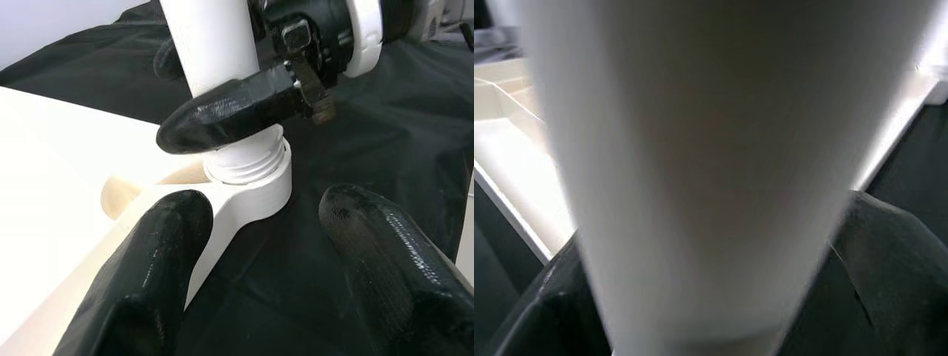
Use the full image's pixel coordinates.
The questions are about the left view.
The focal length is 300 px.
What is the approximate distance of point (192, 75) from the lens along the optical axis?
0.153 meters

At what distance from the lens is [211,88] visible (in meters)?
0.150

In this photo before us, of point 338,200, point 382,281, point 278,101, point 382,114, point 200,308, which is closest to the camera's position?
point 382,281

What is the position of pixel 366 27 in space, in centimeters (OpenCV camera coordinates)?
(5.7, -6.6, 13.2)

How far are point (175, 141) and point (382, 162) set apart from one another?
15.8 cm

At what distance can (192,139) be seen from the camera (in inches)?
5.81

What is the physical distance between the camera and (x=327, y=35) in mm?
135

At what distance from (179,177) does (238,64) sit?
95mm

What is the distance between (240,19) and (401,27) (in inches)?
2.95

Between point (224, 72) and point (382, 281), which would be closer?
point (382, 281)

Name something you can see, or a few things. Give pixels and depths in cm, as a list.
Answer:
- threaded collar (248, 165): 18.3 cm
- socket (252, 194): 19.2 cm

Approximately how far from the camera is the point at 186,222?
0.078 metres

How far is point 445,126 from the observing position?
0.240 meters

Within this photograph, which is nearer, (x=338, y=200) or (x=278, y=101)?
(x=338, y=200)

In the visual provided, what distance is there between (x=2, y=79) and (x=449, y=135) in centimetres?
56.2

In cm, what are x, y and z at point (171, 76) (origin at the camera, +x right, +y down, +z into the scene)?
(-4.6, -6.9, 20.6)

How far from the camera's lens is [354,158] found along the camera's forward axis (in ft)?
0.764

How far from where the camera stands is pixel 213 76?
0.488ft
